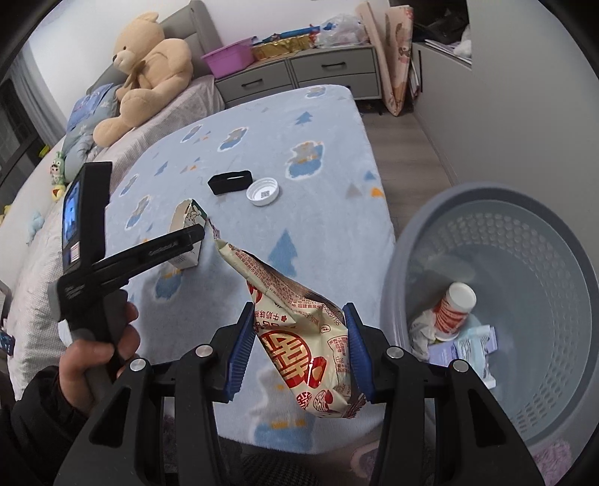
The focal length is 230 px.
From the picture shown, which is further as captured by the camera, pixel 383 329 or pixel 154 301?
pixel 154 301

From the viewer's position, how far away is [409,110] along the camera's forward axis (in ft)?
3.611

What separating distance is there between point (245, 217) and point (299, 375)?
209 mm

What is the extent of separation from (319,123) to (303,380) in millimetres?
382

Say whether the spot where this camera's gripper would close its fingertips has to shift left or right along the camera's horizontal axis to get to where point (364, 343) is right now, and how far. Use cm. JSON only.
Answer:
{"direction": "right", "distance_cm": 2.4}

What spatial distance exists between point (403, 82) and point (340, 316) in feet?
4.507

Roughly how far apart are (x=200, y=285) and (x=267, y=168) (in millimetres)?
186

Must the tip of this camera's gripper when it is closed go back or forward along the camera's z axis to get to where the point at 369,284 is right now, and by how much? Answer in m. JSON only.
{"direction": "forward", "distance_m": 0.054}

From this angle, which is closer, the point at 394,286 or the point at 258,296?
the point at 258,296

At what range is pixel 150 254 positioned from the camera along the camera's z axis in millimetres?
144

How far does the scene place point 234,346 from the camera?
0.081 meters

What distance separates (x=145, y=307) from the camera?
234 millimetres

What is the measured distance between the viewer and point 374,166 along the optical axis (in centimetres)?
26.1

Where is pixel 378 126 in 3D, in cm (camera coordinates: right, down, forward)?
(43.9, -69.4, 109.4)

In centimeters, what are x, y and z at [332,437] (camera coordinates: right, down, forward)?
(2.4, 13.5, 12.4)

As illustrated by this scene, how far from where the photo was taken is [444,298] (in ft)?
0.974

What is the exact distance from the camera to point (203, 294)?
0.223 meters

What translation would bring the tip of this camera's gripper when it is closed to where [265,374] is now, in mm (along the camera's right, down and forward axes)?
(-28, 62, 34)

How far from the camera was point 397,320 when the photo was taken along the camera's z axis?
5.34 inches

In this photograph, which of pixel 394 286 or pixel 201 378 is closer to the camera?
pixel 201 378

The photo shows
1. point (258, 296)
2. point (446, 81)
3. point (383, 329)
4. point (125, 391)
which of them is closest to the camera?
point (125, 391)

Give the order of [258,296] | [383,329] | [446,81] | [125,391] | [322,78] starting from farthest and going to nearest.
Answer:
[322,78]
[446,81]
[383,329]
[258,296]
[125,391]

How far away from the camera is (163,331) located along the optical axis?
20.9cm

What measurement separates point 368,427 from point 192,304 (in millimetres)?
200

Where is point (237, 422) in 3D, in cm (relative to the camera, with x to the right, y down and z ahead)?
(-5.1, 14.0, 14.4)

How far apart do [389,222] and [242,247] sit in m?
0.155

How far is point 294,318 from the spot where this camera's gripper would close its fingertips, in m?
0.028
